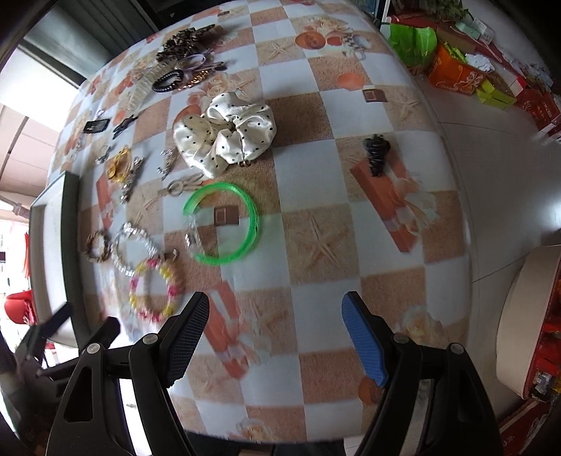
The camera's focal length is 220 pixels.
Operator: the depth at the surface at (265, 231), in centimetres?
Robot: 19.4 centimetres.
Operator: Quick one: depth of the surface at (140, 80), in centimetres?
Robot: 21.7 centimetres.
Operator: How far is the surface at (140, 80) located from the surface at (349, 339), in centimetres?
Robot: 44.1 centimetres.
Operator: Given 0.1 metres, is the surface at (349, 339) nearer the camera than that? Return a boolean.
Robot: False
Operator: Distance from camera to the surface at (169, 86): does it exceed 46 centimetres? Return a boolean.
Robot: False
